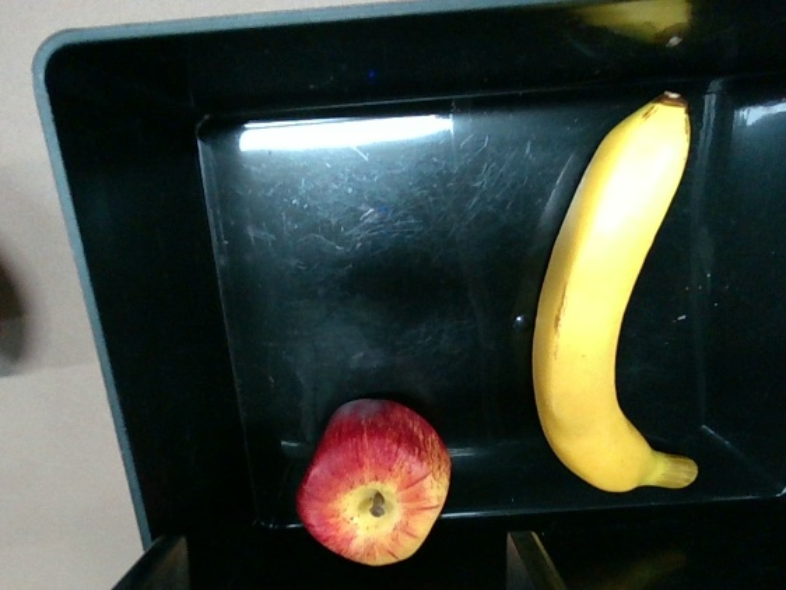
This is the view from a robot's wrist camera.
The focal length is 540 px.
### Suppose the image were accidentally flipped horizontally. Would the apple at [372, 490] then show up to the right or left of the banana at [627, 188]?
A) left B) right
B) right

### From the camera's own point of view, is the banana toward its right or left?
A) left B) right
B) right

